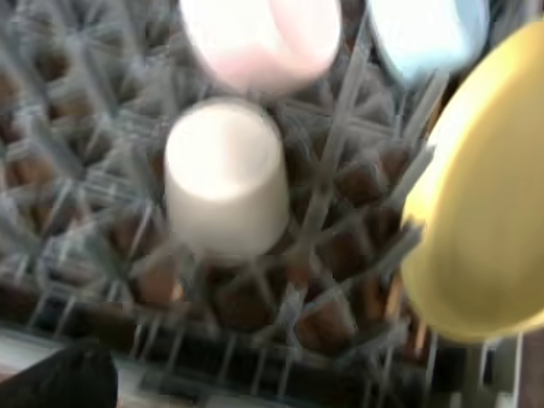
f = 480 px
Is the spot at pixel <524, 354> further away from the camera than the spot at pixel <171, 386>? Yes.
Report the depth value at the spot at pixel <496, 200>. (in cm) 26.1 centimeters.
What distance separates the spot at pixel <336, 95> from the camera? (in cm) 37.4 centimeters.
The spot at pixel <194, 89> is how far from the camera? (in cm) 36.8 centimeters.
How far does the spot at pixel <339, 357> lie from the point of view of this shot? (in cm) 29.7 centimeters.
